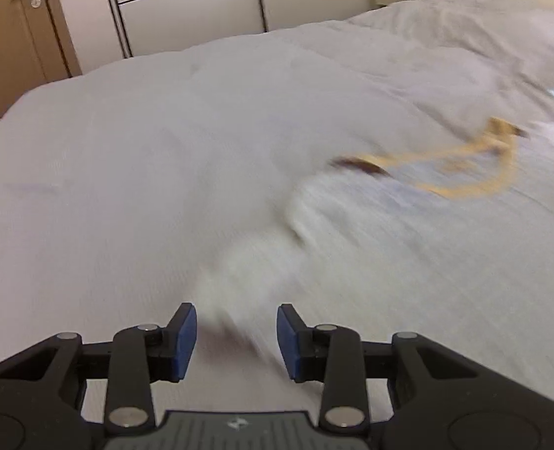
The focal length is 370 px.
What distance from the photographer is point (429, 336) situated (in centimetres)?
21.1

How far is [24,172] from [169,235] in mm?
306

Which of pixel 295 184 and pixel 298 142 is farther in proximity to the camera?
pixel 298 142

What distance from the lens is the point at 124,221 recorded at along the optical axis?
327mm

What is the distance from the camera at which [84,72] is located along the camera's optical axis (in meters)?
1.58

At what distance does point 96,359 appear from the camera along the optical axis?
0.08 meters

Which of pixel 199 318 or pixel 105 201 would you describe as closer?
pixel 199 318

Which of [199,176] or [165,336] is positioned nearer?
[165,336]

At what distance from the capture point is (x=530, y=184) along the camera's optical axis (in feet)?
1.10

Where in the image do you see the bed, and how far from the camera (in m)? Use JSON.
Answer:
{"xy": [96, 203], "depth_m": 0.353}

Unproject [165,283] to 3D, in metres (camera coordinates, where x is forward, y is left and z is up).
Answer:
(0.265, 0.084, -0.044)

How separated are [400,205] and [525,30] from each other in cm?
73.1

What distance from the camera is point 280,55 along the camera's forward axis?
2.584 ft

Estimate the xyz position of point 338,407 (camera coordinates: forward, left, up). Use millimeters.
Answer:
(64, -13, -35)

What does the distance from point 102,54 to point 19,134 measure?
1276 mm

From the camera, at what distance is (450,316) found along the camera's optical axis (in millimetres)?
221

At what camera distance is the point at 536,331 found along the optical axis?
194 millimetres

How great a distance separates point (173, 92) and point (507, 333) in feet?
2.06
